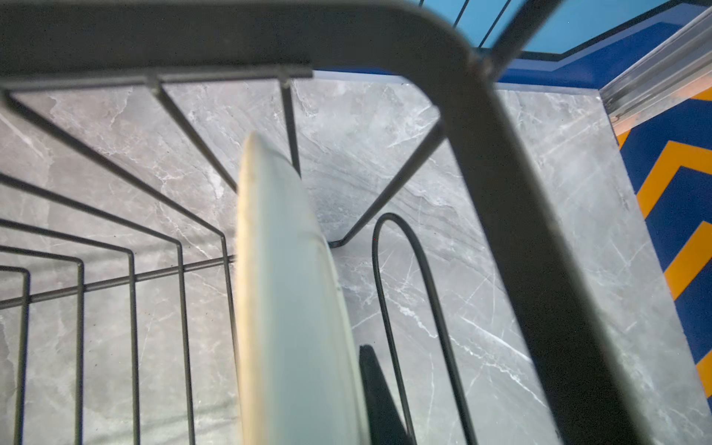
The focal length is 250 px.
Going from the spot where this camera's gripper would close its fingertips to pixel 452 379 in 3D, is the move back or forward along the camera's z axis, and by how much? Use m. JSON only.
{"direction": "forward", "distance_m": 0.023}

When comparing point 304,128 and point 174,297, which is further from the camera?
point 304,128

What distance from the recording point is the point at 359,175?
20.9cm

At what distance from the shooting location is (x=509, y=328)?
0.620 feet

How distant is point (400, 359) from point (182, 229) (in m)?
0.178

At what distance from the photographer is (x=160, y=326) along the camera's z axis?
0.163 m

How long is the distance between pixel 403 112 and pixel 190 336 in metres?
0.235

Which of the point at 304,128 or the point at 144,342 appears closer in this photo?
the point at 144,342

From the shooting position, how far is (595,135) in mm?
250

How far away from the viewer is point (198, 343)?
0.163 meters

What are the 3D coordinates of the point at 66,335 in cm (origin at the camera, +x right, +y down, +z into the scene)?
(-17.6, 7.0, 15.6)

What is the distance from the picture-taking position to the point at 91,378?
152 mm

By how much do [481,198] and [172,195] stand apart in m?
0.209

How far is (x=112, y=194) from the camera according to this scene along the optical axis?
0.597ft

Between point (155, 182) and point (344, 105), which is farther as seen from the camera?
point (344, 105)

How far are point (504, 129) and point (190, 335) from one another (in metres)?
0.198

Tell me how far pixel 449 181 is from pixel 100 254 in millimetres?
267

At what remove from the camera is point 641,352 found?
19.6cm

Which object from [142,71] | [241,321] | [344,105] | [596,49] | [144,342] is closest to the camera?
[142,71]

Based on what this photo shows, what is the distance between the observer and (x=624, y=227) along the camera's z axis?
0.225 meters

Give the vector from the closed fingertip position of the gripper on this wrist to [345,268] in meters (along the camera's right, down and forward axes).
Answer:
(-0.001, -0.014, 0.093)

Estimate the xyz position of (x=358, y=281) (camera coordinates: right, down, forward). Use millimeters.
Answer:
(8, 46, 186)

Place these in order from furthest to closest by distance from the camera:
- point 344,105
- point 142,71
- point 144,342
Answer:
1. point 344,105
2. point 144,342
3. point 142,71

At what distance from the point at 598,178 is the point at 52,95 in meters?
0.476

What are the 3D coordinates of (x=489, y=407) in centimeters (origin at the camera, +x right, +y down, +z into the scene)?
(4.1, 5.1, 7.1)

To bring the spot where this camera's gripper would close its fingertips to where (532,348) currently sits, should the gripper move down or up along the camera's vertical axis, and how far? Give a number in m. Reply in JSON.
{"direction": "up", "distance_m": 0.029}

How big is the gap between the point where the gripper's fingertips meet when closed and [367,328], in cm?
8.8
